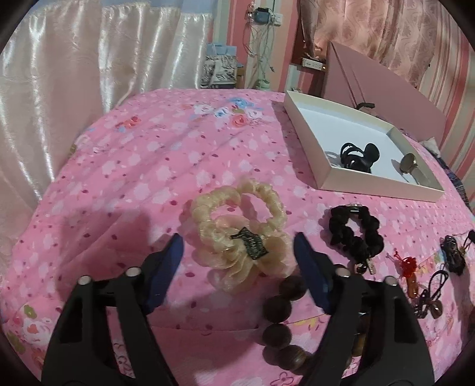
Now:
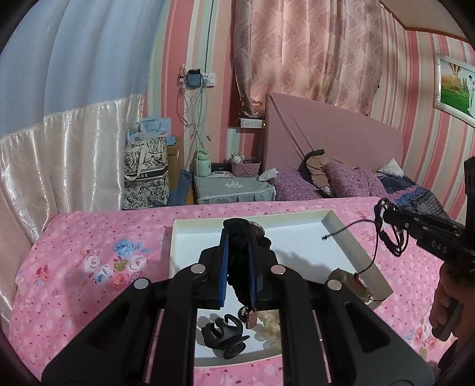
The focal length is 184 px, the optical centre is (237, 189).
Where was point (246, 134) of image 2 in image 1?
[306, 73]
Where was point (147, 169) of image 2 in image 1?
[218, 81]
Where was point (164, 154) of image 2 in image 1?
[236, 71]
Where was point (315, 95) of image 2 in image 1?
[371, 53]
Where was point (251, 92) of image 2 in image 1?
[314, 37]
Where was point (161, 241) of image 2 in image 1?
[270, 106]
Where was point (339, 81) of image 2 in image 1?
[394, 48]
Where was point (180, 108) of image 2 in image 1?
[246, 39]
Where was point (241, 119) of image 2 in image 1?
[303, 59]
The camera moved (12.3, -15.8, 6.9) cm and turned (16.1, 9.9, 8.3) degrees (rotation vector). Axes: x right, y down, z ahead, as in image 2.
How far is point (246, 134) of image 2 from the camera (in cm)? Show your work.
Match in image 1: (306, 73)
Lens distortion: too large to triangulate
Depth ≈ 121.5 cm
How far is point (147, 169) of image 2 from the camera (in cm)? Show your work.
Match in image 1: (218, 81)
Lens distortion: too large to triangulate
Depth ≈ 72.7 cm
